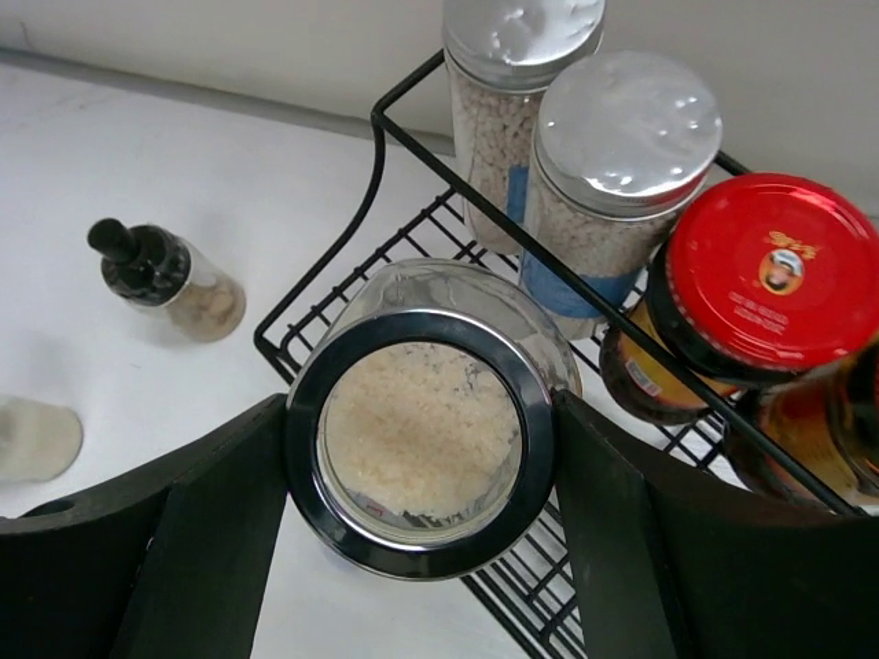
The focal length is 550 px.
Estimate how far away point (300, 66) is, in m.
0.499
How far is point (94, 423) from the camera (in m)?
0.467
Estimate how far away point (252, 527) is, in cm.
11.4
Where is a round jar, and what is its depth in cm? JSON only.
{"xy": [419, 446], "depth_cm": 13.6}
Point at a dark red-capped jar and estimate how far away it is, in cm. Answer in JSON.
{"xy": [761, 295], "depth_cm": 16.4}
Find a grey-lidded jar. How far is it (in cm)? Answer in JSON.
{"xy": [626, 133], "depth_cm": 16.9}
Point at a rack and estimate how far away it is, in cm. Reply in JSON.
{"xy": [526, 589], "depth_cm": 39.4}
